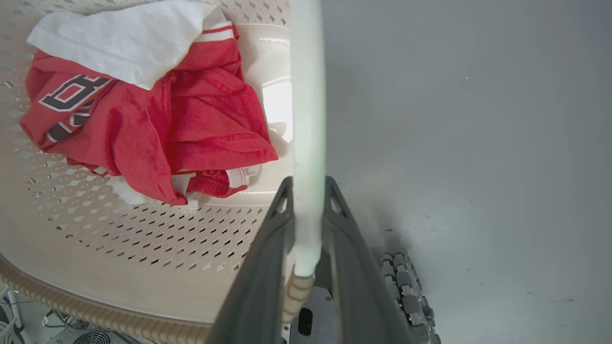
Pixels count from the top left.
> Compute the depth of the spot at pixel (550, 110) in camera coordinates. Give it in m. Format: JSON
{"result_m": 0.336}
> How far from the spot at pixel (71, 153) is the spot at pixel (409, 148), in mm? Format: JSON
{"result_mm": 447}
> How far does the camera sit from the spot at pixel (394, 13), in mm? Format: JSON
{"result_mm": 362}
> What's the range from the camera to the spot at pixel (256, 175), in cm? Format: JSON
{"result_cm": 26.0}
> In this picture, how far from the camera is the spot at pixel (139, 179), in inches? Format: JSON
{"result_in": 8.6}
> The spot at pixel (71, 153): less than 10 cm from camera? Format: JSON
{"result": false}
